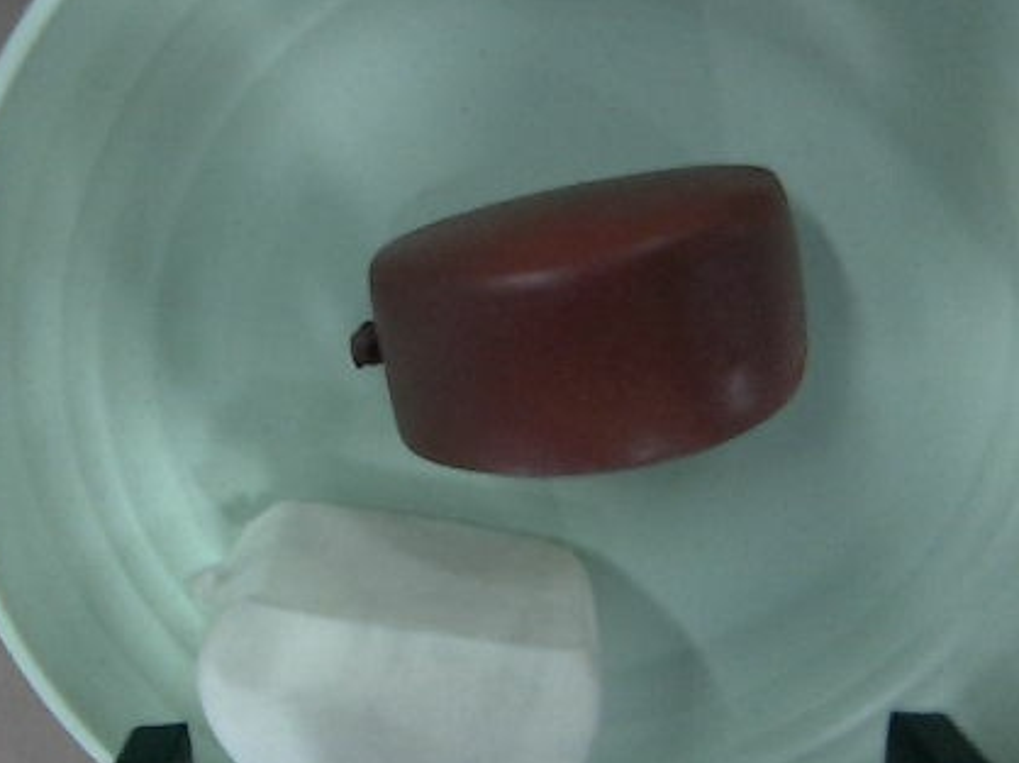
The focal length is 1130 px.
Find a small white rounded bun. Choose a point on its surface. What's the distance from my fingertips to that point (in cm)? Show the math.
Where the fingertips would meet: pixel (530, 750), depth ~ 16.0 cm
Small white rounded bun: pixel (401, 674), depth ~ 16.9 cm
Forward = object depth - fingertip depth = 16.9 - 16.0 = 0.9 cm
Right of the fingertips ~ -1.9 cm
Down from the fingertips ~ -0.8 cm
Total distance = sqrt(forward**2 + right**2 + down**2) = sqrt(0.9**2 + (-1.9)**2 + (-0.8)**2) = 2.2 cm
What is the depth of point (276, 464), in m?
0.195
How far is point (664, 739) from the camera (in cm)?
21.5
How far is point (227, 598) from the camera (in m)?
0.177
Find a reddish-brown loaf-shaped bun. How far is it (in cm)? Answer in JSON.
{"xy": [593, 318], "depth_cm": 14.5}
